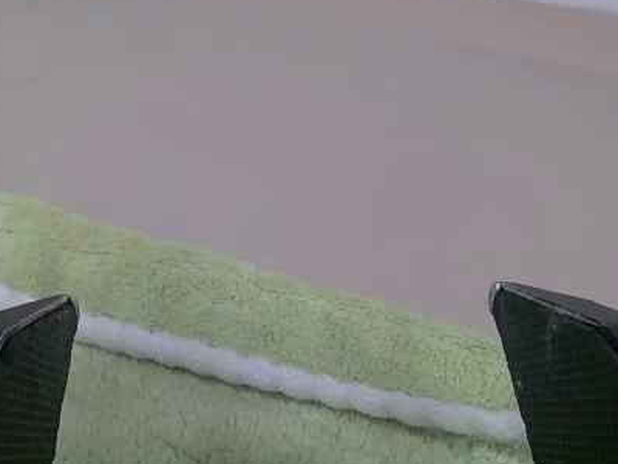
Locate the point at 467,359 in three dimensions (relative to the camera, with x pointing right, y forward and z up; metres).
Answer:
(0.045, 0.180, -0.037)

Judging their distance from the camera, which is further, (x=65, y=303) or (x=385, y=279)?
(x=385, y=279)

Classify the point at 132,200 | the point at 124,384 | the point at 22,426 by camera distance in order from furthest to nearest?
the point at 132,200
the point at 124,384
the point at 22,426

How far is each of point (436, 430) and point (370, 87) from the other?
26.6 centimetres

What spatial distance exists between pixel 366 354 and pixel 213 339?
45mm

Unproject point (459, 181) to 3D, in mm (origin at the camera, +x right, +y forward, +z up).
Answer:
(65, 281, 22)

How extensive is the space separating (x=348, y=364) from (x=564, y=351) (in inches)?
3.64

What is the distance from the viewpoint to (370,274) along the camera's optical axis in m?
0.22

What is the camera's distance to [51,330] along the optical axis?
0.09 meters

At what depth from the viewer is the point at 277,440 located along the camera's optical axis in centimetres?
14.9

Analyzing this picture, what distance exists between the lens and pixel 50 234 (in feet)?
0.70

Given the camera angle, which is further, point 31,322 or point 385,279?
point 385,279

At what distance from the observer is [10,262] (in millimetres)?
199

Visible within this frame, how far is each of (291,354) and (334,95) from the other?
226mm

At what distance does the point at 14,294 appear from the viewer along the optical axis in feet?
0.61

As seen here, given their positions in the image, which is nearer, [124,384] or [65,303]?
[65,303]

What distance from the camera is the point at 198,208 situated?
24.9 centimetres

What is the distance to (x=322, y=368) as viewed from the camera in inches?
6.71

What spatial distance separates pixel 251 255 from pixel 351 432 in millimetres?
86

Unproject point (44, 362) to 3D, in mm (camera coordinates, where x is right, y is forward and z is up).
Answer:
(-38, 82, -19)

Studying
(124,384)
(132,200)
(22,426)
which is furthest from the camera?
(132,200)

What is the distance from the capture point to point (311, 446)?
0.15 metres

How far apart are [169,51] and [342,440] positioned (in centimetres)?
34.8
